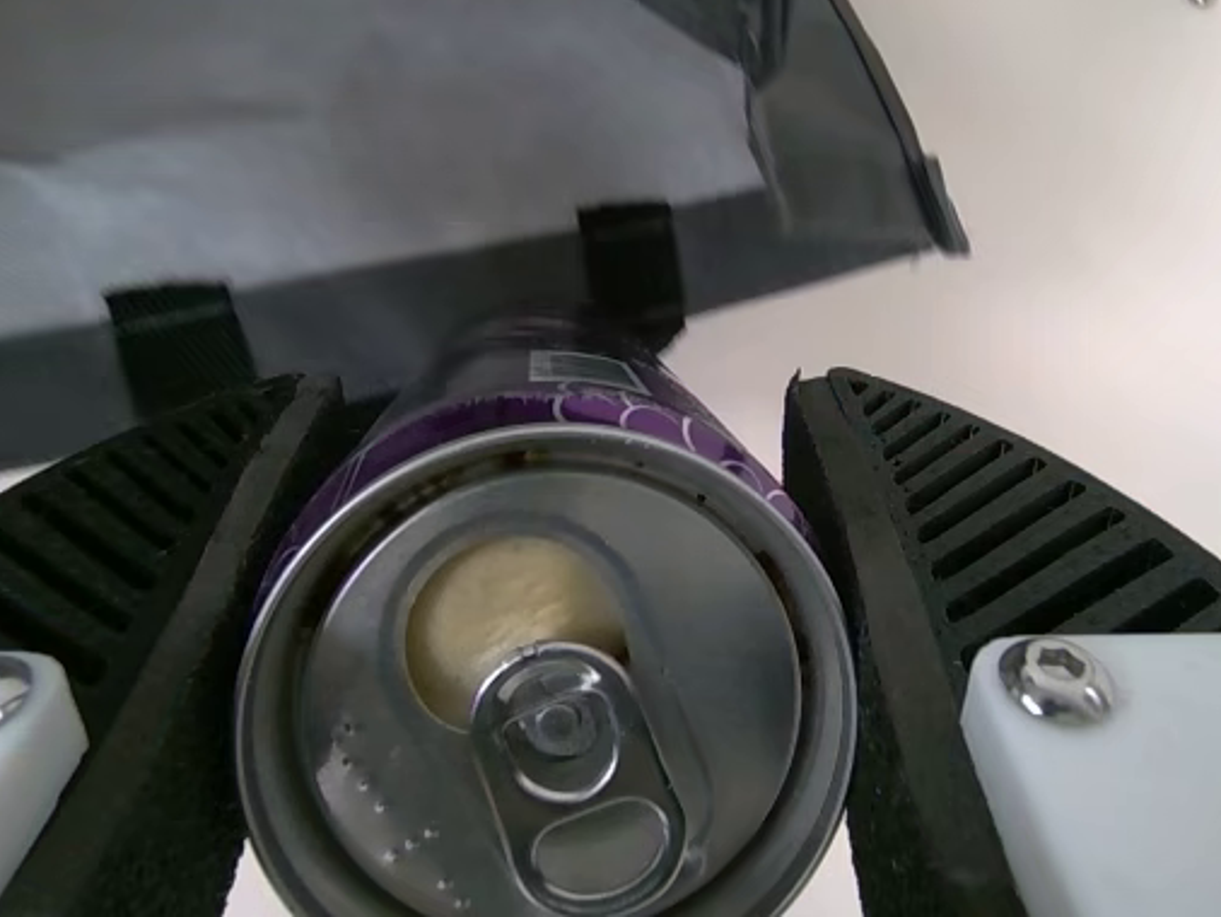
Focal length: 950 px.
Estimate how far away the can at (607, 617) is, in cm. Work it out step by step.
Real span: about 5.1 cm
Opposite edges: (256, 617), (840, 617)
Span in pixels = 840 - 256 = 584 px
Depth = focal length * real span / span in pixels = 950 * 5.1 / 584 = 8.3 cm
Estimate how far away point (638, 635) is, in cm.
8.5
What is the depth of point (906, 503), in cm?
9.2
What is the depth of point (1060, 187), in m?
0.39
